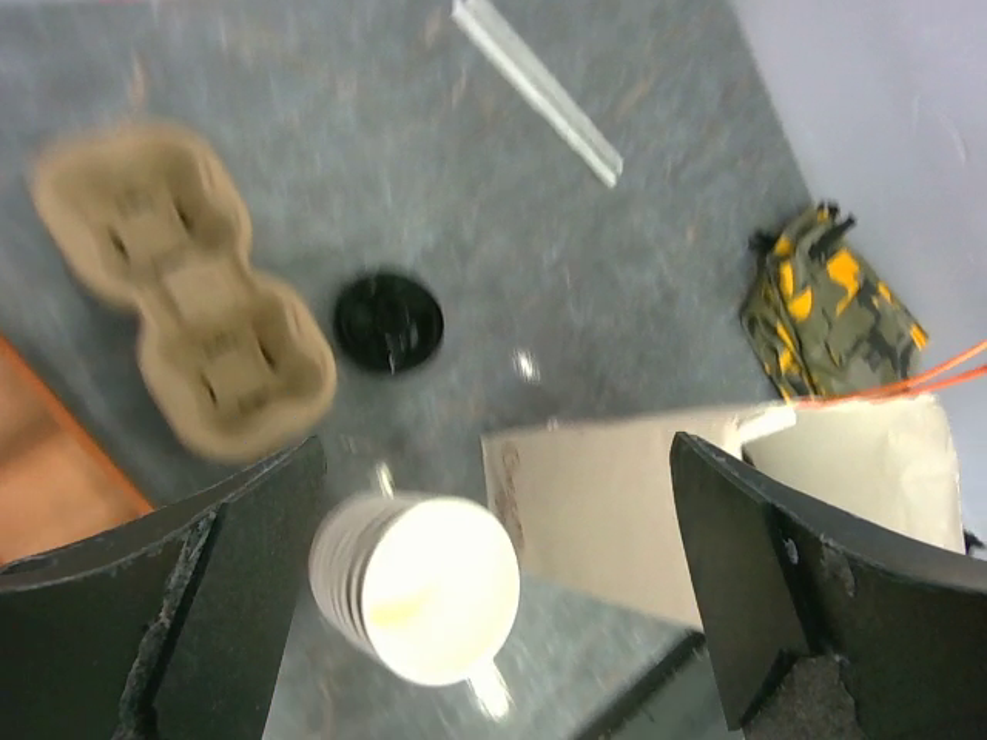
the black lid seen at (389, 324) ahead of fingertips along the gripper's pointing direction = 27 centimeters
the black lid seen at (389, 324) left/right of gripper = left
